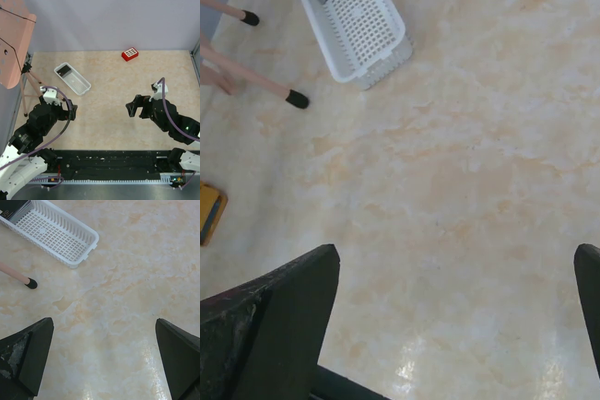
Input: which one is more distant pixel (248, 313) or pixel (304, 139)
Output: pixel (304, 139)
Input: So how far away from us is the pink stand at (295, 98) in this picture, in cm? Number only.
Output: 55.2
Input: What distance is pixel (548, 249) from the camera at, in cm? Number only.
Output: 34.8
Input: Range to pixel (548, 51), in cm? Number only.
Output: 40.1
